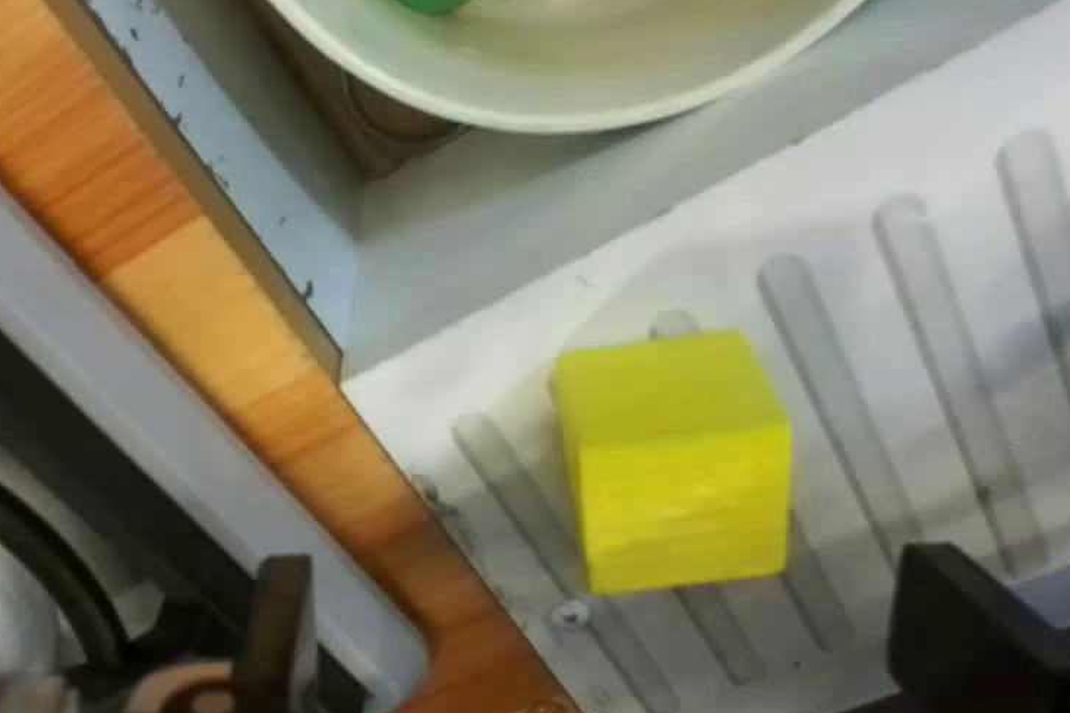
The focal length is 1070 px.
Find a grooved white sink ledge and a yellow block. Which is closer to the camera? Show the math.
Grooved white sink ledge: pixel (881, 330), depth ≈ 17.0 cm
Yellow block: pixel (678, 460), depth ≈ 14.9 cm
Depths: 14.9 < 17.0
Closer to the camera: yellow block
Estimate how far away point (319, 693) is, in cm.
18.3
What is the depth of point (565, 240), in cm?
17.0
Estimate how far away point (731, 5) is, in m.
0.186
